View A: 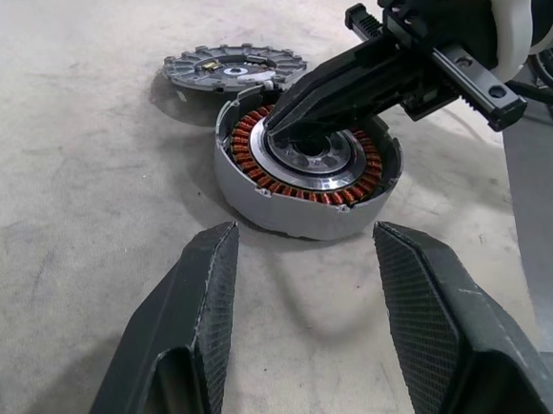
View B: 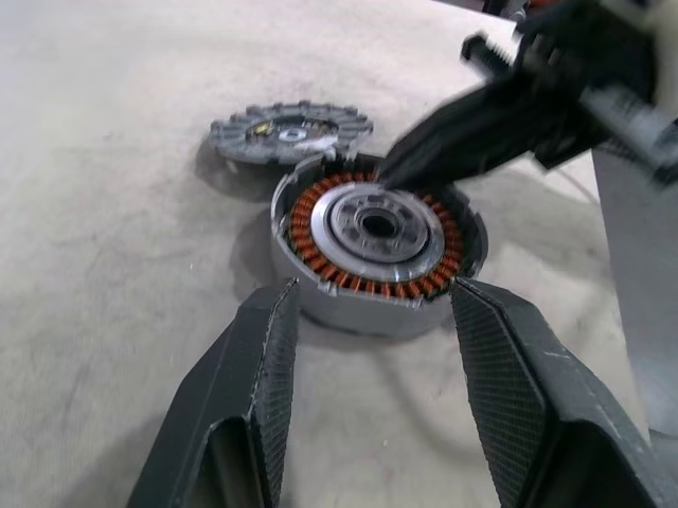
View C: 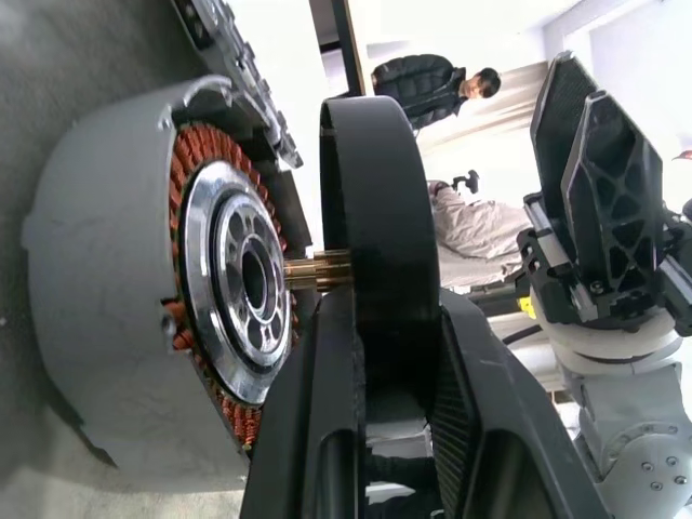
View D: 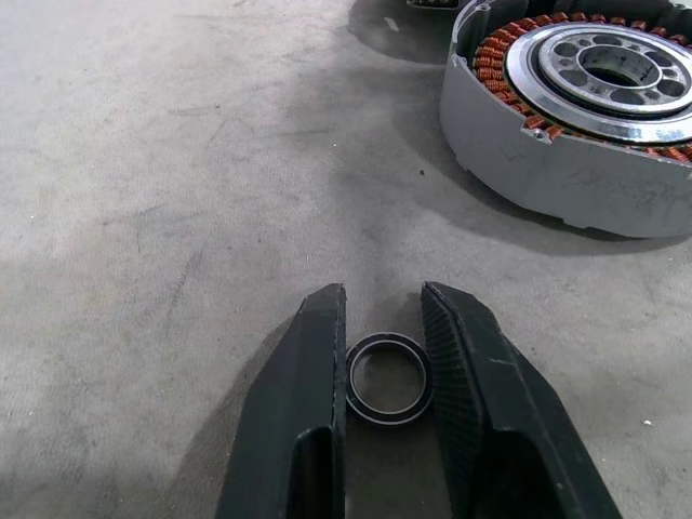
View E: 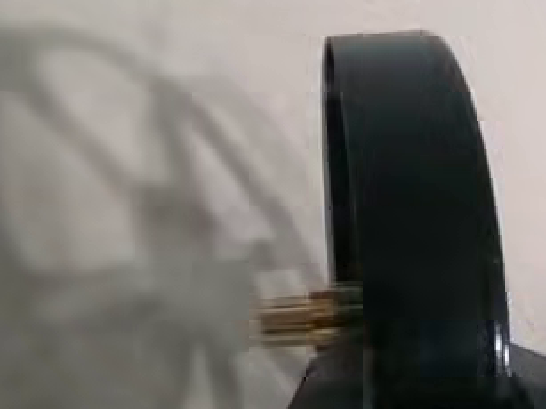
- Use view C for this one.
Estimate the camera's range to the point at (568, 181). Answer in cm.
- 12.4cm.
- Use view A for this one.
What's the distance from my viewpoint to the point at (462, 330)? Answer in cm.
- 6.1cm.
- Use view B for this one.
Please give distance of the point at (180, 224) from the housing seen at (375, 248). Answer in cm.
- 9.5cm.
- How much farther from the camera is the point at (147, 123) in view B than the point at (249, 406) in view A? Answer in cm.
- 12.4cm.
